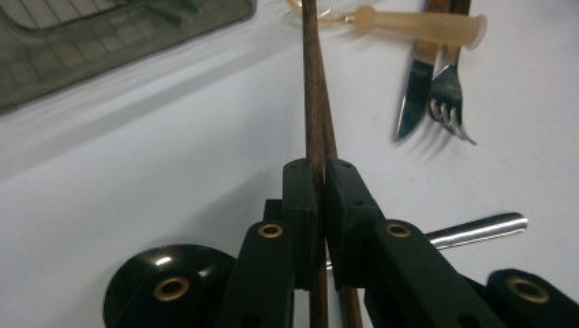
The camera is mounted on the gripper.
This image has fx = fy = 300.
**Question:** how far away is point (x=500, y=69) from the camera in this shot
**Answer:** 7.9 inches

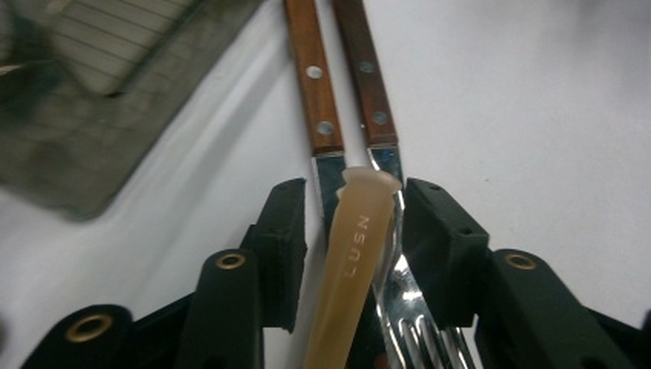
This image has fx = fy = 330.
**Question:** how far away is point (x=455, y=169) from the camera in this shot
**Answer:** 5.4 inches

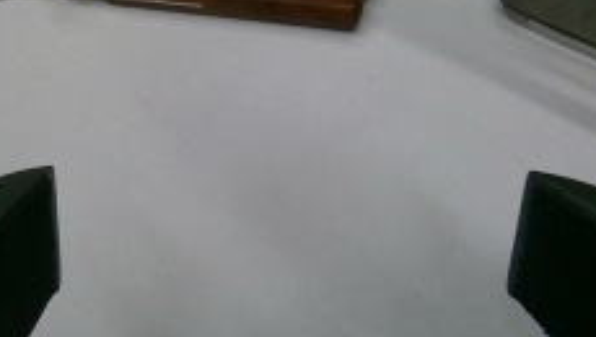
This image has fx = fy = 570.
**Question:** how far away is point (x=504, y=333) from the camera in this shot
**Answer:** 5.5 inches

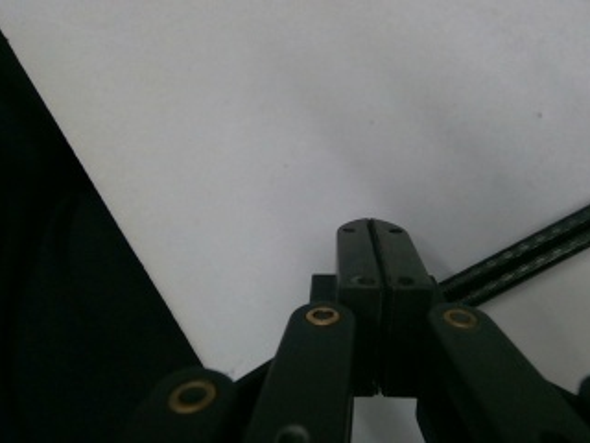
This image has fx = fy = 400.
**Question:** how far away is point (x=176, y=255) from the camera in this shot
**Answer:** 4.8 inches

